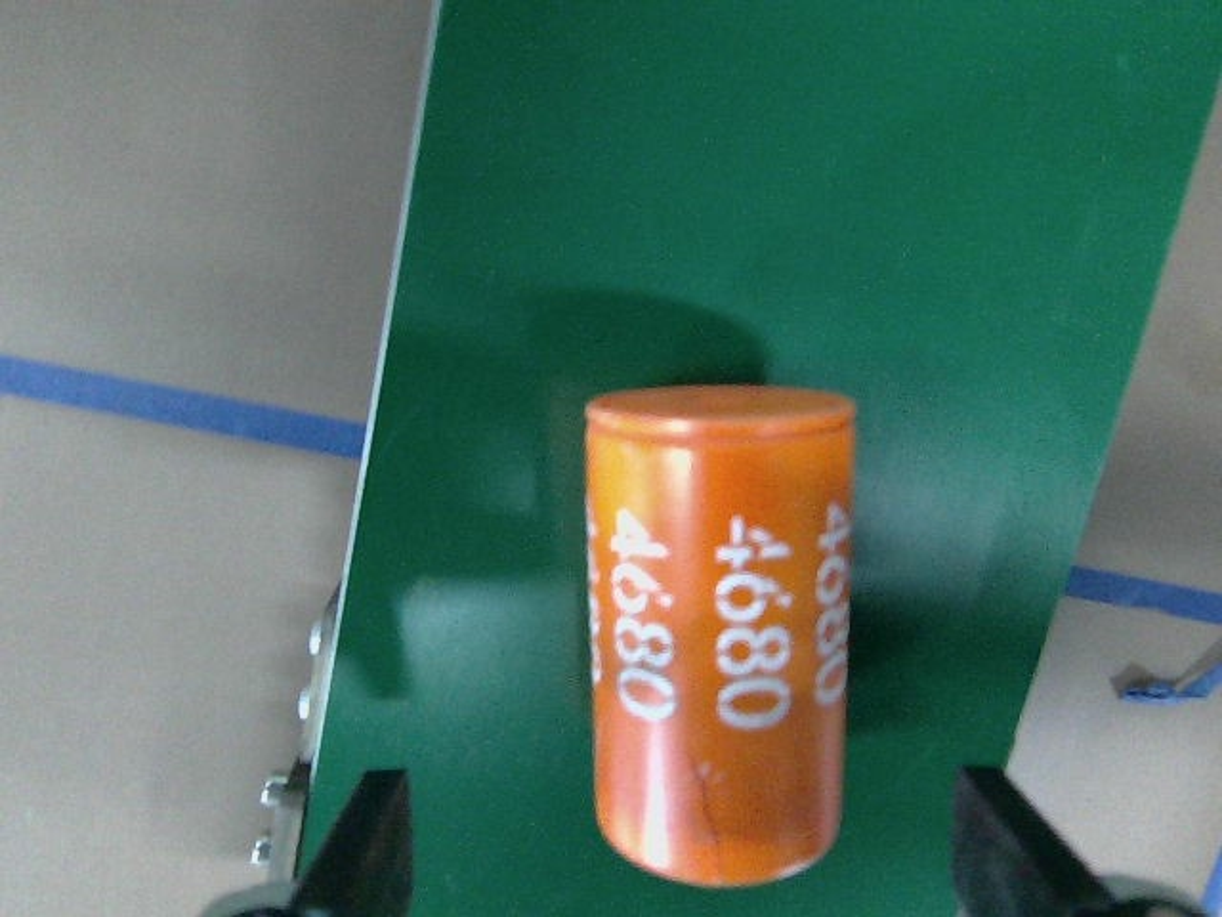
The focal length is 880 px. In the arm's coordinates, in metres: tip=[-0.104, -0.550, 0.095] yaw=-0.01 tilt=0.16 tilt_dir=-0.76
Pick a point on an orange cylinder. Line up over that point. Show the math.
Orange cylinder: at (718, 486)
Going straight down, the gripper lands at: (684, 779)
Offset right in the picture ≈ 0.003 m
Offset up in the picture ≈ 0.057 m
Picture right, in the arm's axes = (cos(yaw), sin(yaw)) = (cos(-0.01), sin(-0.01)) = (1.000, -0.010)
Picture up, in the arm's axes = (-sin(yaw), cos(yaw)) = (0.010, 1.000)
Move = offset right × picture right + offset up × picture up = 0.003 × (1.000, -0.010) + 0.057 × (0.010, 1.000) = (0.004, 0.057) m
Target = tip + move = (-0.104, -0.550) + (0.004, 0.057) = (-0.100, -0.493) m
Distance to move = √(0.004² + 0.057²) = 0.057 m
Already lined up (within 0.02 m)? 0.057 ≥ 0.02, so no
